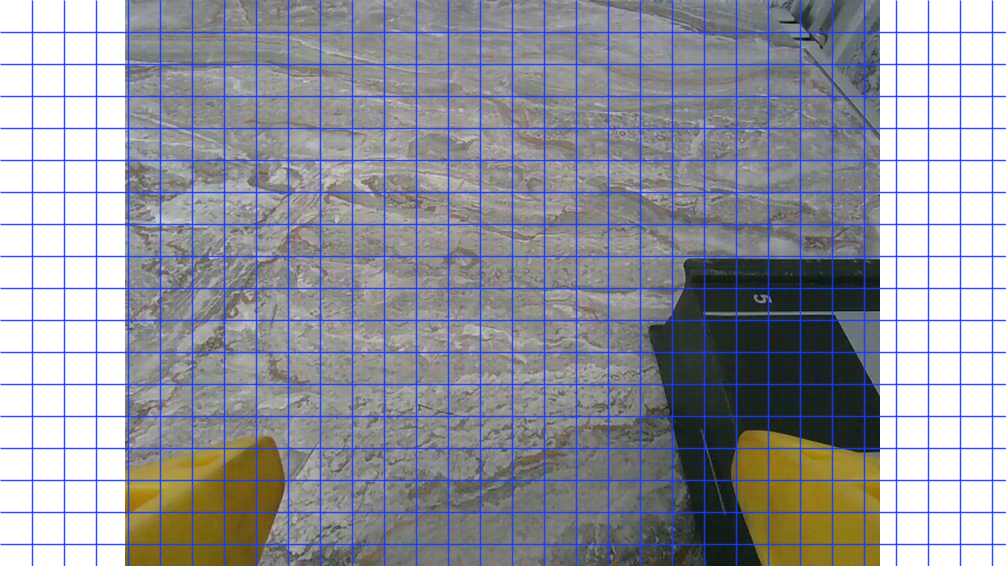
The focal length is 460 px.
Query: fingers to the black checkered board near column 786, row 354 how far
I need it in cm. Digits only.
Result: 8.7
